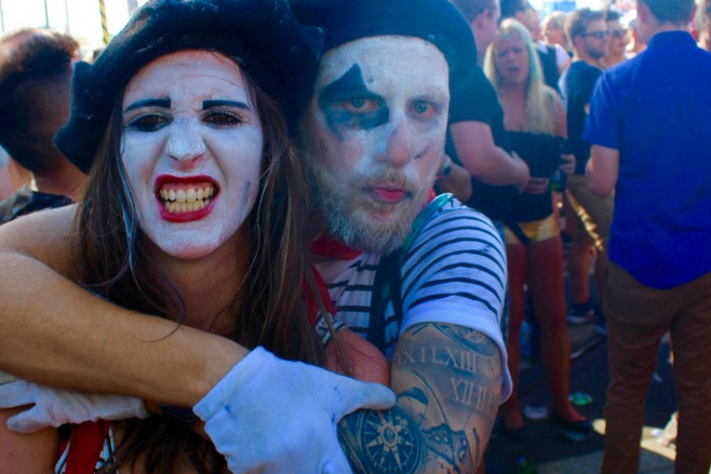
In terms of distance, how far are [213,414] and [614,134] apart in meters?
2.61

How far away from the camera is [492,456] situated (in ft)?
13.4

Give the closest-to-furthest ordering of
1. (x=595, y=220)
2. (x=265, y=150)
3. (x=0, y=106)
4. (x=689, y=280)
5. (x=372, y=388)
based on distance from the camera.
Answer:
(x=372, y=388)
(x=265, y=150)
(x=0, y=106)
(x=689, y=280)
(x=595, y=220)

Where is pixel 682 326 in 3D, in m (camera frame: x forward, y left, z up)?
(3.23, -1.32, -0.36)

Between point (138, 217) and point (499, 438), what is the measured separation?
327cm

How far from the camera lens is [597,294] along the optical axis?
6.50 metres

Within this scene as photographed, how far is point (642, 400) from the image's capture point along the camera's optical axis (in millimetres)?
3333

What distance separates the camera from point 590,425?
4.32 meters

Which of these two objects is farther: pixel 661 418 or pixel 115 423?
pixel 661 418

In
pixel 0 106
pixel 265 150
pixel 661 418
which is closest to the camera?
pixel 265 150

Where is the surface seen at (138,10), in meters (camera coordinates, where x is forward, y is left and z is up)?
(1.37, 0.37, 0.39)

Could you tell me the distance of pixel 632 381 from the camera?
3287 millimetres

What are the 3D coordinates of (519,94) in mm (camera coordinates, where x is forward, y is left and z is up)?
(4531, -922, 804)

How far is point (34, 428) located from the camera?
4.12ft

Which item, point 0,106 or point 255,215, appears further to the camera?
point 0,106

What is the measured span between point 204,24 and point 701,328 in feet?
8.42

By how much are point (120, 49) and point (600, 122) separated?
245 centimetres

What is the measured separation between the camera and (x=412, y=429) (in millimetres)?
1255

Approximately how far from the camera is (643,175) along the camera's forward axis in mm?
3238

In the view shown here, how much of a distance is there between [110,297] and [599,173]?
2.43 metres

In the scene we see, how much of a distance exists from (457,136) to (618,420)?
4.64 ft

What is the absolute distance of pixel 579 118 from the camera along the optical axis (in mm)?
5377

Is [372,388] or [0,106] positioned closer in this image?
[372,388]
